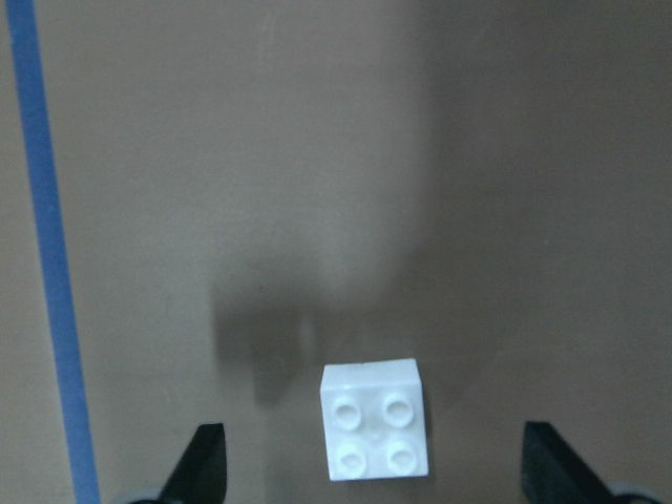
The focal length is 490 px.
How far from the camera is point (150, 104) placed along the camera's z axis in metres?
0.17

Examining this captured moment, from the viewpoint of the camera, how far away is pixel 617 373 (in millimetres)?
170

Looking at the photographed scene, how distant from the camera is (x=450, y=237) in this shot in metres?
0.17

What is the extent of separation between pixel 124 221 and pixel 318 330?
3.11 inches

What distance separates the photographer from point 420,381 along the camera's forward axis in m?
0.16

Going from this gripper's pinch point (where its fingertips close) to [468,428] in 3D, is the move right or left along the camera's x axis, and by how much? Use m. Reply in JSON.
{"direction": "right", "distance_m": 0.035}

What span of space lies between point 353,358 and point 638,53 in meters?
0.14

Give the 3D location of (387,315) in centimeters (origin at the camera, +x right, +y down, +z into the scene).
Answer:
(1.7, 2.2, 17.2)

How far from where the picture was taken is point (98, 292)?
6.95 inches

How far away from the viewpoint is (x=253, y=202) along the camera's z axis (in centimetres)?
16.9

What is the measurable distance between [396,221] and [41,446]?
161 millimetres

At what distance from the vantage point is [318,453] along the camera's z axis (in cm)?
18.2

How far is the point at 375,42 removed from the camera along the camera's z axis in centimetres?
15.9

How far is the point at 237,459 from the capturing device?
18.3 cm

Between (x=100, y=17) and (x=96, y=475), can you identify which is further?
(x=96, y=475)

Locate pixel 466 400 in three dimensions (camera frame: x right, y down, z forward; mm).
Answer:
(46, 53, 175)

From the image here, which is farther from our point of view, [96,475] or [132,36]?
[96,475]

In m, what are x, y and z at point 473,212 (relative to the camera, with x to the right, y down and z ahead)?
(0.045, -0.014, 0.165)

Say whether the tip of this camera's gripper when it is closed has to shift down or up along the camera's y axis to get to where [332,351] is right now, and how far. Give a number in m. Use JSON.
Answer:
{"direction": "up", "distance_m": 0.022}

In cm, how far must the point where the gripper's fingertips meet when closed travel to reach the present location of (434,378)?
2.9

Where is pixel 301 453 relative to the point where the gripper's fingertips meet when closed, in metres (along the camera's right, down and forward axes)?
(-0.026, 0.017, 0.022)

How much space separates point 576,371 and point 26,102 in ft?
0.70

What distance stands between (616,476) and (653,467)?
0.01 m

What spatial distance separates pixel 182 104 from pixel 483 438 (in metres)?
0.16

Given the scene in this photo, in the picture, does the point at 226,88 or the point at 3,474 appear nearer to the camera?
the point at 226,88
